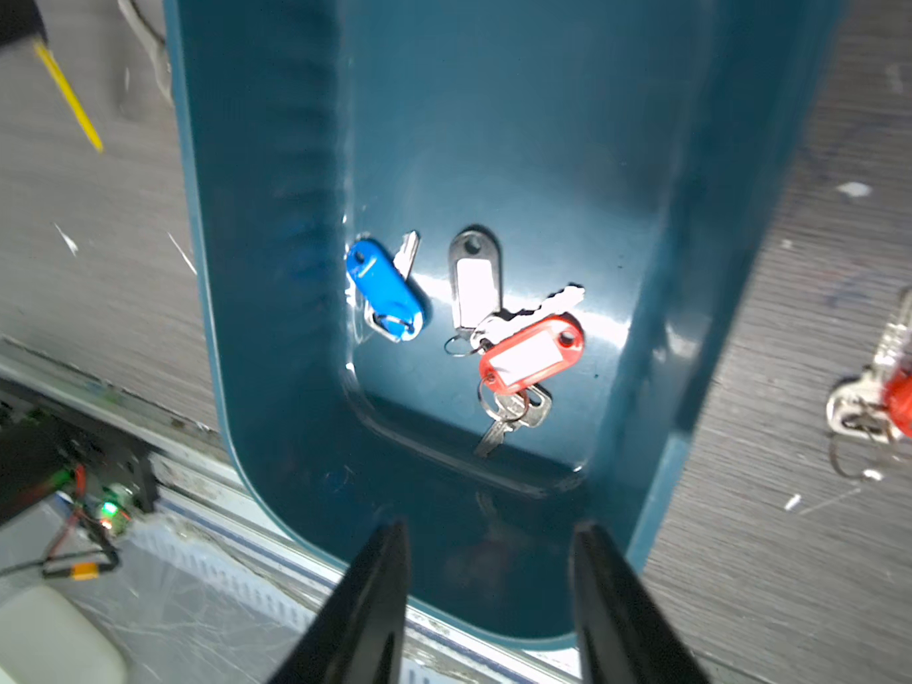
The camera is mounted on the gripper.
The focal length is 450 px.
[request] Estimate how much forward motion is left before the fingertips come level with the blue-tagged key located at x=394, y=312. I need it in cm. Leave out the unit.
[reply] 12
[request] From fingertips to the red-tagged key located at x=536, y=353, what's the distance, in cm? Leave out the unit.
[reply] 10
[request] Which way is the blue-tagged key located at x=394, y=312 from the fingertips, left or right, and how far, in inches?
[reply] left: 2
